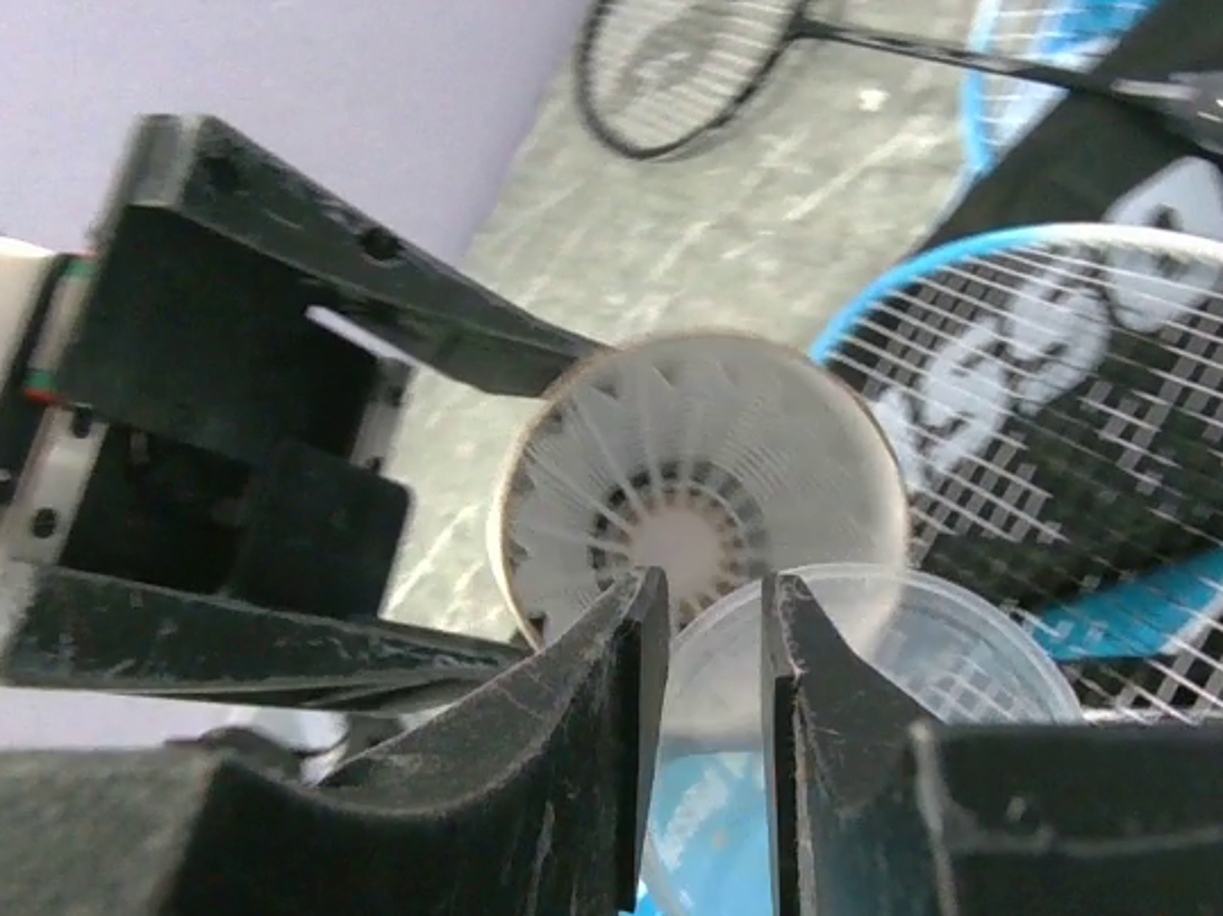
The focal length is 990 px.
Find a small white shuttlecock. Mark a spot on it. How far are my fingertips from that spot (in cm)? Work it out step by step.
Where the fingertips would meet: pixel (713, 594), depth ≈ 14.9 cm
Small white shuttlecock: pixel (703, 458), depth ≈ 18.9 cm
Ahead = object depth − fingertip depth = 18.9 − 14.9 = 4.0 cm
Right of the fingertips ≈ -0.4 cm
Down from the fingertips ≈ -2.1 cm
Total distance = √(ahead² + right² + down²) = √(4.0² + (-0.4)² + (-2.1)²) = 4.5 cm
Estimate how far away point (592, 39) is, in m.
0.681
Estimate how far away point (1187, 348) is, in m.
0.311
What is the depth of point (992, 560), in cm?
33.0
